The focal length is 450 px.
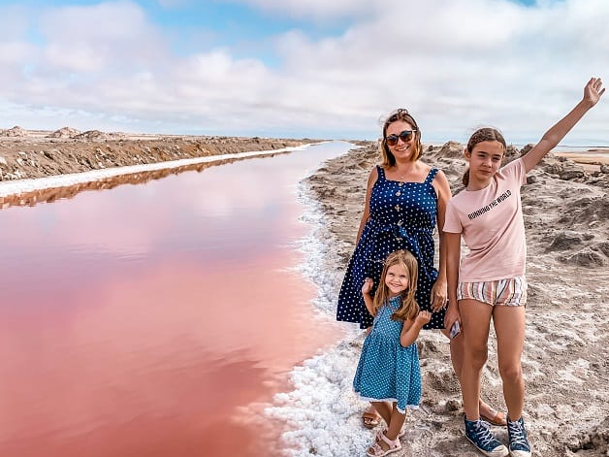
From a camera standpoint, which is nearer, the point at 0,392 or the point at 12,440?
the point at 12,440

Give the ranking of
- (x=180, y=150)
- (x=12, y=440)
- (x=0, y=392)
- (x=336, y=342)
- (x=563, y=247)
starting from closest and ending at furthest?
1. (x=12, y=440)
2. (x=0, y=392)
3. (x=336, y=342)
4. (x=563, y=247)
5. (x=180, y=150)

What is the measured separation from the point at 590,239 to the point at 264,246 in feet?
20.5

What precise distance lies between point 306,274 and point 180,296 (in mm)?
2175

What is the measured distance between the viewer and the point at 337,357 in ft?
15.6

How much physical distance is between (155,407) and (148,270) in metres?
4.24

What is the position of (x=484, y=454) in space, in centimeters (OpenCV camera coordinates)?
(122, 153, 294)

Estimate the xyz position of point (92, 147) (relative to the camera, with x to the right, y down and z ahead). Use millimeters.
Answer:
(-15128, -5742, 32742)

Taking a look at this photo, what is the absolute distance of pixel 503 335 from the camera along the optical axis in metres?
2.75

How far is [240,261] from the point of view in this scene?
27.8 ft

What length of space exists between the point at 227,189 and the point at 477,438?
1763 cm

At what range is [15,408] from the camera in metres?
3.91

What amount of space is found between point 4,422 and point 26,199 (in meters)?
14.8

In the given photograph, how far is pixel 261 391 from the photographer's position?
416cm

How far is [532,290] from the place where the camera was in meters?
5.96

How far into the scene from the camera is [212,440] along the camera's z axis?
11.3 ft

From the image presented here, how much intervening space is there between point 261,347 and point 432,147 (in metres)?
37.0

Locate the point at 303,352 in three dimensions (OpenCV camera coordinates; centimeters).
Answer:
(-1, 138, 492)

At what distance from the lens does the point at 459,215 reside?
287 centimetres

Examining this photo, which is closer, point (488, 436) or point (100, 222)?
point (488, 436)

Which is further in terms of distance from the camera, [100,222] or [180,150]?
[180,150]

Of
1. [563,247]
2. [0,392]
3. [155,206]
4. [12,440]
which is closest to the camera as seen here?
[12,440]

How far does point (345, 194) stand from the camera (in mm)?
17347
